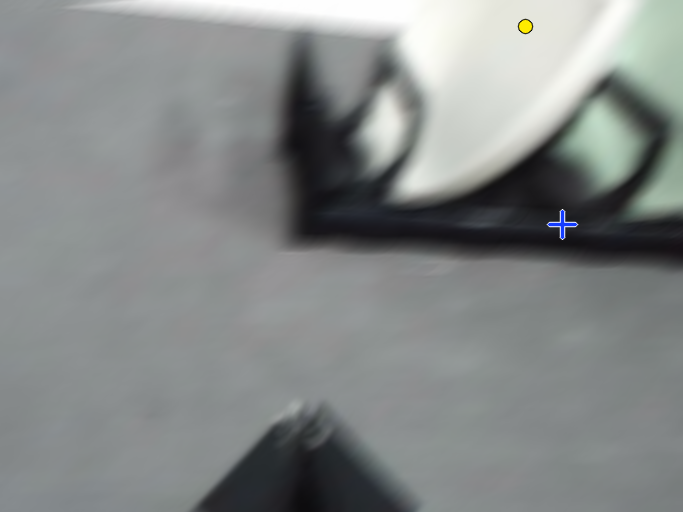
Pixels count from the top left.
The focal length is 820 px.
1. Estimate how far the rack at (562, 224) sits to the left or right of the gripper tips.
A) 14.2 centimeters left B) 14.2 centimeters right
B) 14.2 centimeters right
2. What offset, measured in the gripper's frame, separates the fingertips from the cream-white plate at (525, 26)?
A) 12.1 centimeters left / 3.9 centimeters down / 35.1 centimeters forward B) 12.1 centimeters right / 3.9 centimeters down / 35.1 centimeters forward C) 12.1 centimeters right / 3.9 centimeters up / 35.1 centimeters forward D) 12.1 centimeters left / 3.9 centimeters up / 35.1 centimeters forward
C) 12.1 centimeters right / 3.9 centimeters up / 35.1 centimeters forward
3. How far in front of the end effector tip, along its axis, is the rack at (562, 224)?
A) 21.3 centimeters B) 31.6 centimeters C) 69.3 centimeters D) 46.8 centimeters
B) 31.6 centimeters
